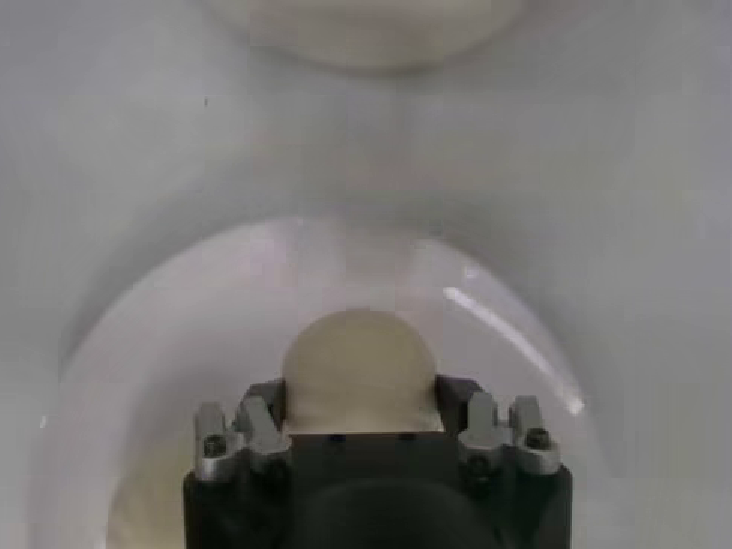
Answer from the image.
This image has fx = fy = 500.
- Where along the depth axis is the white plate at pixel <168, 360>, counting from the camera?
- approximately 31.5 cm
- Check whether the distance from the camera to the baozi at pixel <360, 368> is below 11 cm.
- no
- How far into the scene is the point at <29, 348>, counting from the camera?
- approximately 31.8 cm
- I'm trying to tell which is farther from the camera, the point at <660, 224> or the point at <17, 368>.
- the point at <660, 224>
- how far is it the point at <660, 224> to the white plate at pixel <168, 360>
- approximately 36.3 cm
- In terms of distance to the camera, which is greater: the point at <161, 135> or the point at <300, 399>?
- the point at <161, 135>
